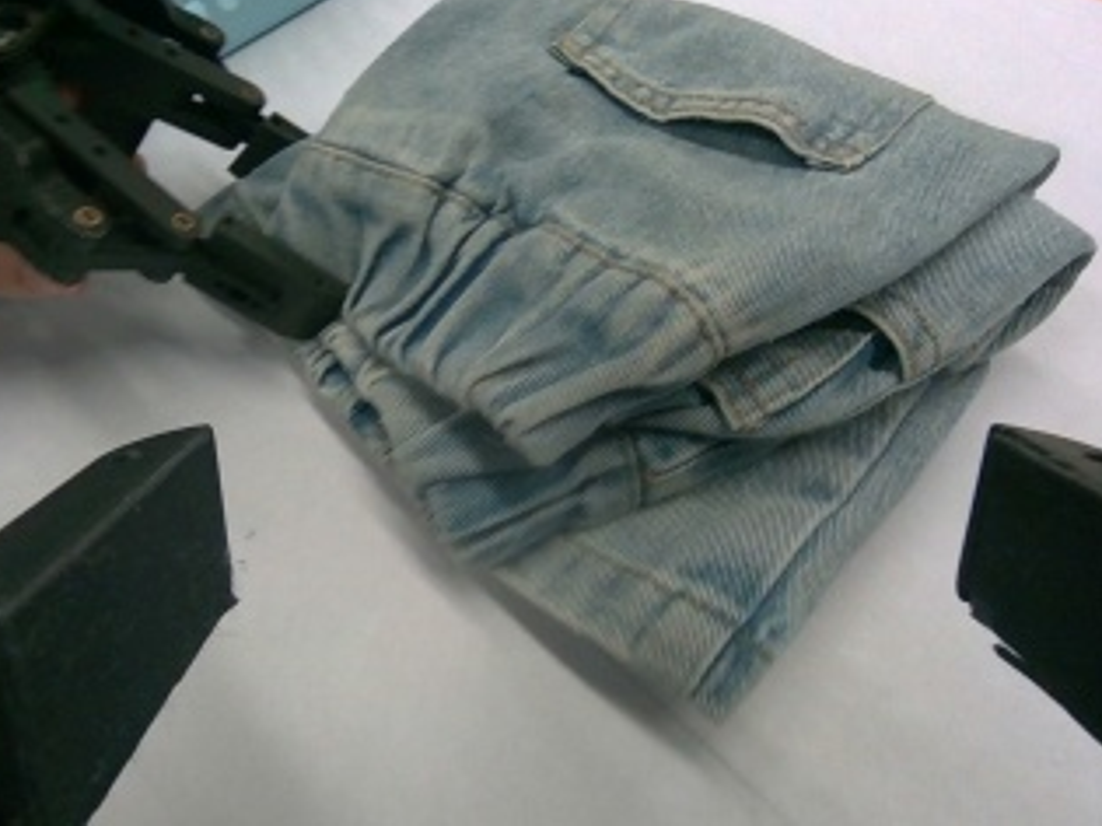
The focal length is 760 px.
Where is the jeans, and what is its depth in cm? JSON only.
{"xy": [697, 257], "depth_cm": 15.3}
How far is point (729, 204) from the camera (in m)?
0.170
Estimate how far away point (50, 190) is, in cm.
16.3
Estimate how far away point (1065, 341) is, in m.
0.204
